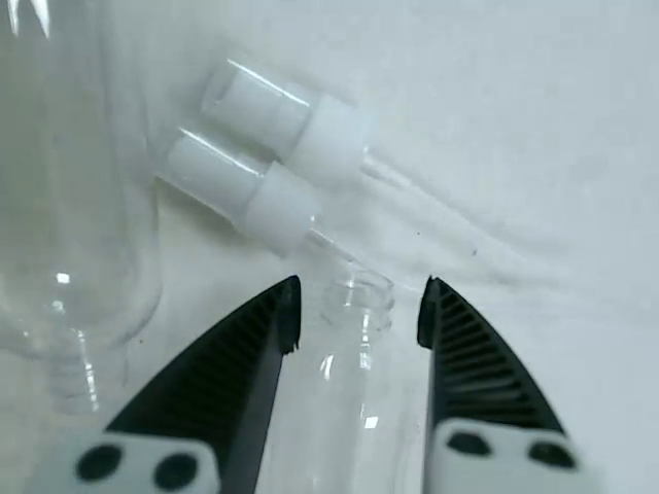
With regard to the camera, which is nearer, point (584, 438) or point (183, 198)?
point (183, 198)

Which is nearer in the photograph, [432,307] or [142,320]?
[432,307]

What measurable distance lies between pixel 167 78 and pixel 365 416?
0.437 ft

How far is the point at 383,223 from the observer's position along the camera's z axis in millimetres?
157

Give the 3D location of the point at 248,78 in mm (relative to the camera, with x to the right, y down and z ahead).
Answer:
(-28, -51, 141)

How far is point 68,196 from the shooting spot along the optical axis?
0.14 meters

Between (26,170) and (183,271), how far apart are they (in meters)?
0.05

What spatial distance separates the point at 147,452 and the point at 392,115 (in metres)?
0.12

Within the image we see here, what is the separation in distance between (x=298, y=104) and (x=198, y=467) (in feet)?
0.35

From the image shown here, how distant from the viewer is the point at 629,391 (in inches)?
7.42

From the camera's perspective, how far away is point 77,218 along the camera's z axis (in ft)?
0.47

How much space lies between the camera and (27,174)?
13.9 centimetres

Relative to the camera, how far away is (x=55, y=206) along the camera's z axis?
0.14 metres

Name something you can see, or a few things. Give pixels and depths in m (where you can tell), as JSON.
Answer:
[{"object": "topless bottle", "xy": [340, 407], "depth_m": 0.172}, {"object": "larger-looking clear bottle", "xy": [72, 247]}]

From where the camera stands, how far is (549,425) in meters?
0.08

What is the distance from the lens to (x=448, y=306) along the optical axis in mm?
125

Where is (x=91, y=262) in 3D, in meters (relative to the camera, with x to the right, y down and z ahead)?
(-0.078, 0.005, 0.147)
